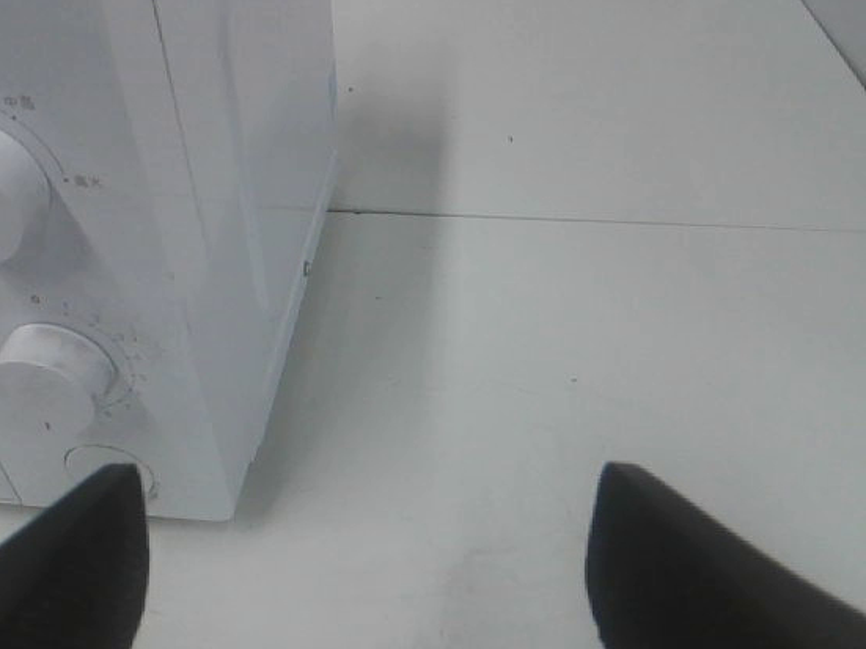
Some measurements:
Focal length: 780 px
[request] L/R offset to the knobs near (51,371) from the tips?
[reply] left by 9.5 centimetres
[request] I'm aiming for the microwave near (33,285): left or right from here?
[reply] left
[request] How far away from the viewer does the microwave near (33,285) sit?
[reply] ~24.5 centimetres
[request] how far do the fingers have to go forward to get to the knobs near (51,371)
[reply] ~12.5 centimetres
